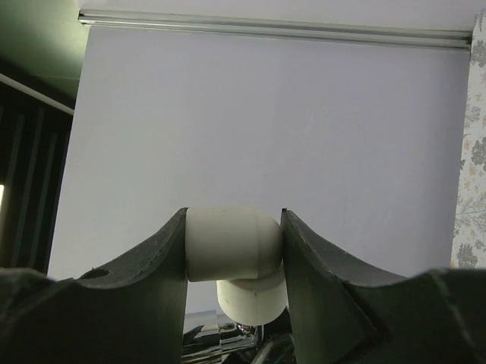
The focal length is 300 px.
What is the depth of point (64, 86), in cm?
217.2
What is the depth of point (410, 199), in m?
0.68
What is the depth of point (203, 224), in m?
0.13
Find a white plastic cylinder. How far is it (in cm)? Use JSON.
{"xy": [233, 242], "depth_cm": 12.6}
